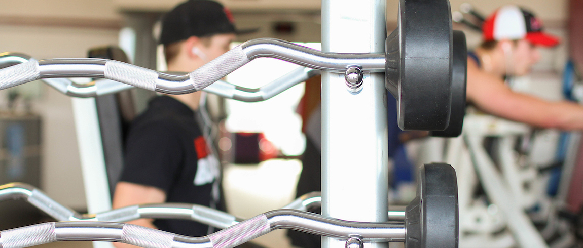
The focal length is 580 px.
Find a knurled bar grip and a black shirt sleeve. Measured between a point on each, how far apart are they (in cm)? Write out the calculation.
Knurled bar grip: at (50, 206), depth: about 110.5 cm
Black shirt sleeve: at (152, 155), depth: about 158.8 cm
Difference across the image: about 10.6 cm
Depth difference = 158.8 - 110.5 = 48.3 cm
Straight-line distance = sqrt(difference across the image^2 + depth difference^2) = sqrt(10.6^2 + 48.3^2) = 49.4 cm
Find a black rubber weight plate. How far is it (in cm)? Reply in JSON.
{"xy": [457, 87], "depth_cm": 107.4}
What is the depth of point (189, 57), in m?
1.859
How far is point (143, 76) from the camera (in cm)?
95.2
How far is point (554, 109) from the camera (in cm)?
204.1
